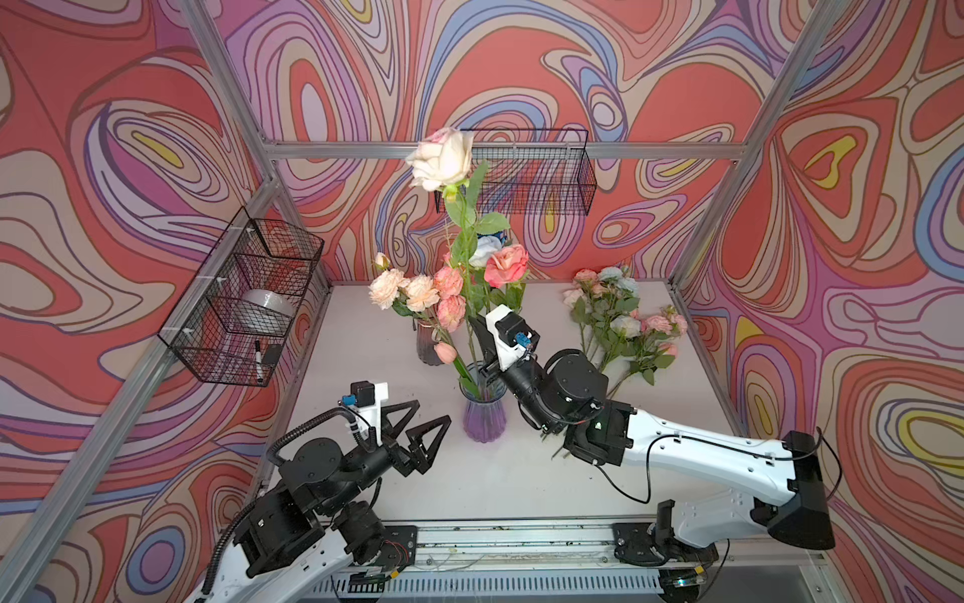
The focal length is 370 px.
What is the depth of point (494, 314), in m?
0.470
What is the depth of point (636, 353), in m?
1.047
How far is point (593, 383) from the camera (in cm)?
43.4
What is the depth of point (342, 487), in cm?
47.8
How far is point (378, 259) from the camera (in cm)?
67.5
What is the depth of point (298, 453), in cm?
45.3
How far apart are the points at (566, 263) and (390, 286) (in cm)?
75.9
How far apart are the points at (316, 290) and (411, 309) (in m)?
0.709
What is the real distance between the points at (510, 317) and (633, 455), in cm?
23.4
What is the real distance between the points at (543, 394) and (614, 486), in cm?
14.8
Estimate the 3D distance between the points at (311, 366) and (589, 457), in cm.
82.8
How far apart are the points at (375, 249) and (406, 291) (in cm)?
58.2
